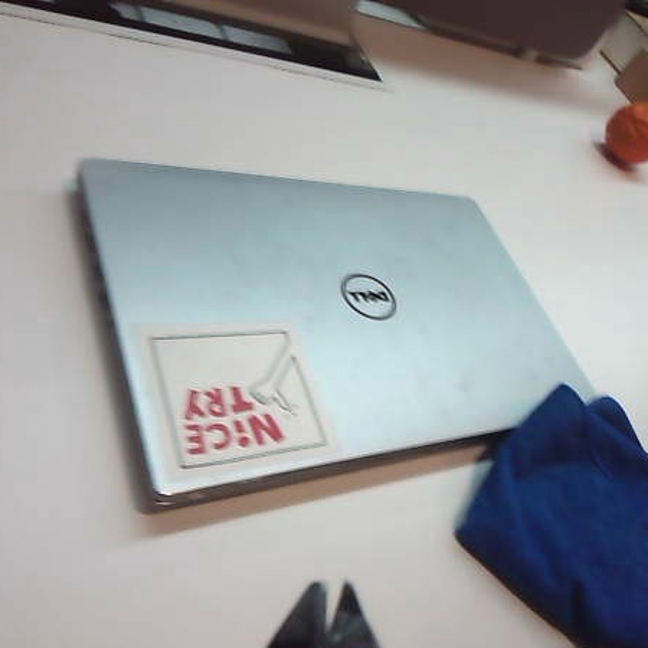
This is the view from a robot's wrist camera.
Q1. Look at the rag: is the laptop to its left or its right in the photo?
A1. left

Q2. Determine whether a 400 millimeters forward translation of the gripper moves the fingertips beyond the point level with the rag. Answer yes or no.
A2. Yes

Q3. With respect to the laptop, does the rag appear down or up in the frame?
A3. down

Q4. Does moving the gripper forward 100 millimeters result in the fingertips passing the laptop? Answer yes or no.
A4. No

